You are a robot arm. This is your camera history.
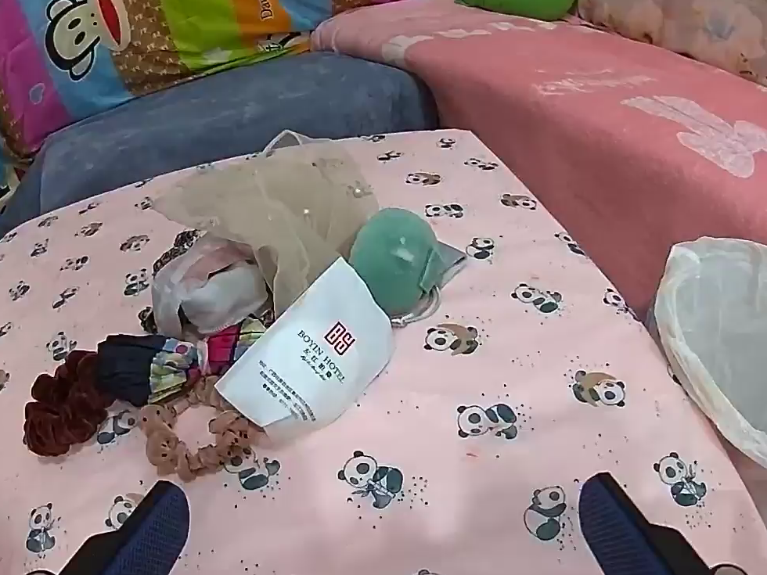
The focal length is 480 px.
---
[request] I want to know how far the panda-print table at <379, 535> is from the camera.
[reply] 9.0 inches.
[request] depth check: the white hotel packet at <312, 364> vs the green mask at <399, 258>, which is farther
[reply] The green mask.
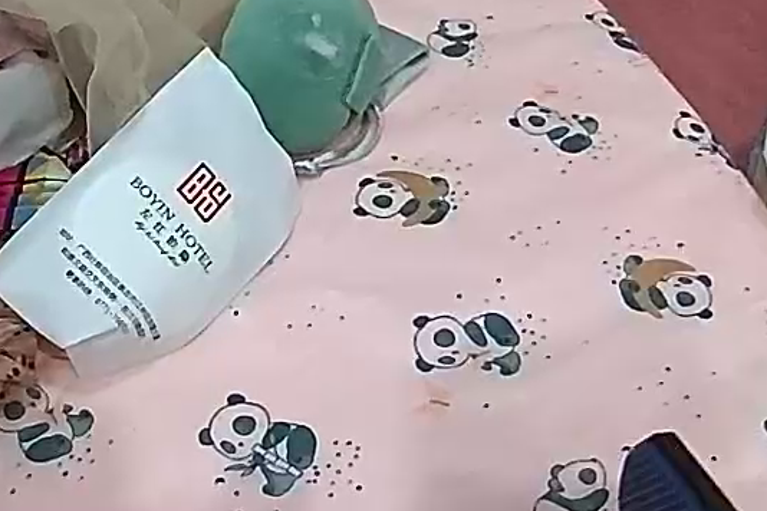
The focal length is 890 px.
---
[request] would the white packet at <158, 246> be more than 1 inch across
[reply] Yes.
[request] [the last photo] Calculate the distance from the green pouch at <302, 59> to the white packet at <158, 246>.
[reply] 3.7 inches.
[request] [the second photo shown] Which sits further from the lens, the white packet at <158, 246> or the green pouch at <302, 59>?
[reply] The green pouch.
